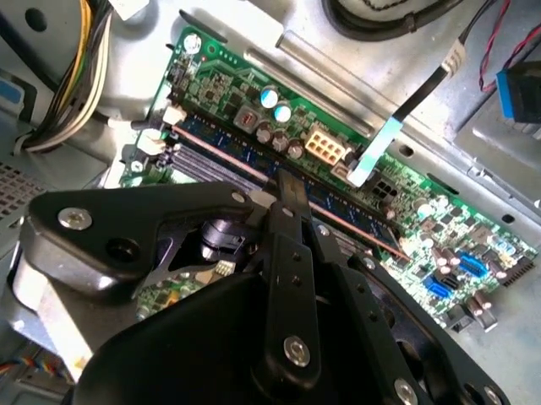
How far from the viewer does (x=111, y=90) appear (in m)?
0.176

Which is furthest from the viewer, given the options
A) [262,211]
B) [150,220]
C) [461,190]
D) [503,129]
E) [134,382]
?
[461,190]

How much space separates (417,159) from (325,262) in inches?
4.69

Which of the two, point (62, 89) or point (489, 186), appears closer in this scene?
point (62, 89)

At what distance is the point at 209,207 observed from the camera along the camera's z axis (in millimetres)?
99

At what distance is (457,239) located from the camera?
206 mm

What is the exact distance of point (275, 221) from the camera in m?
0.112

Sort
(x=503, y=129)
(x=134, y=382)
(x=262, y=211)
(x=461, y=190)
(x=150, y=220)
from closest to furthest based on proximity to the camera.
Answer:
(x=134, y=382), (x=150, y=220), (x=262, y=211), (x=503, y=129), (x=461, y=190)

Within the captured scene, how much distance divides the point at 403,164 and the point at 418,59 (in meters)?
0.055

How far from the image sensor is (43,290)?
6.6cm

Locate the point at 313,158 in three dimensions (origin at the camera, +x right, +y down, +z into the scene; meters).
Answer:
(0.023, -0.023, 0.180)

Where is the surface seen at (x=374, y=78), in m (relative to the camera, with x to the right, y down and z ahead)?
(0.056, -0.065, 0.176)

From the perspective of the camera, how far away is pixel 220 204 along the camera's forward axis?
103mm

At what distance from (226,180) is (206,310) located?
4.67 inches

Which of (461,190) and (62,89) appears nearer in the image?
(62,89)

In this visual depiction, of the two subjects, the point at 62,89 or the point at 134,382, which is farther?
the point at 62,89

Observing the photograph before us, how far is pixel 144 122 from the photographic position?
0.168 metres

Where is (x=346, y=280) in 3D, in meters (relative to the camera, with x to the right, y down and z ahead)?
(0.021, 0.022, 0.091)

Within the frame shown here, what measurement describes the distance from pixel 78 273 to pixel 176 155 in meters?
0.120

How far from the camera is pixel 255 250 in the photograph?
0.111 meters

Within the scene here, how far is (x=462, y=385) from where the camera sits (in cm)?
7.8

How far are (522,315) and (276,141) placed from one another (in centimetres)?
18.8

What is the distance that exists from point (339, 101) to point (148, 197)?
4.88 inches
